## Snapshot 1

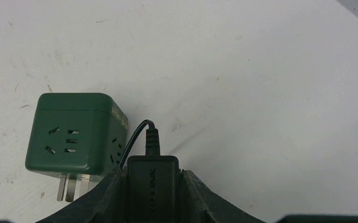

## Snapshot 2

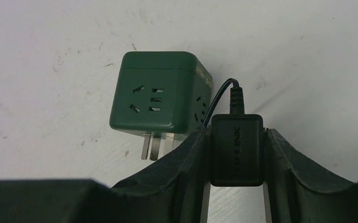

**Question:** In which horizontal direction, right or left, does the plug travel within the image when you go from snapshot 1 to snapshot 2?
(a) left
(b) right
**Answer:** (b)

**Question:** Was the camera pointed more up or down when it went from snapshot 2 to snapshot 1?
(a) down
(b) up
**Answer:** (b)

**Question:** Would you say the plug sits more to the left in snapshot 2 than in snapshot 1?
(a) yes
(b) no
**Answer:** (b)

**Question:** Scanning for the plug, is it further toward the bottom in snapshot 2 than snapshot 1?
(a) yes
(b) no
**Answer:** (b)

